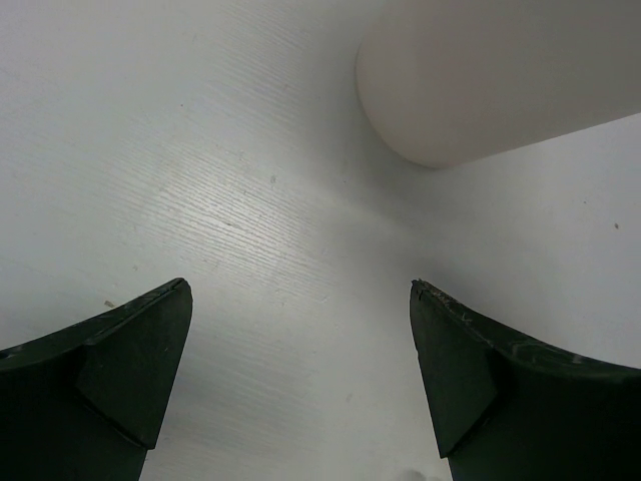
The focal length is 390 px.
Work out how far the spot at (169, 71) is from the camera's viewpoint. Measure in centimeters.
30.0 centimeters.
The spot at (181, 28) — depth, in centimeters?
30.6 centimeters.
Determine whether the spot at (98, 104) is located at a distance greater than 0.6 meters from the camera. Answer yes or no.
No.
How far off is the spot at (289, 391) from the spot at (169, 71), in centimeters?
26.5 centimeters.
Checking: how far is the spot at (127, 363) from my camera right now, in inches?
3.9 inches.
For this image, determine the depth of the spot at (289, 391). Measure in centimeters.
31.0 centimeters.
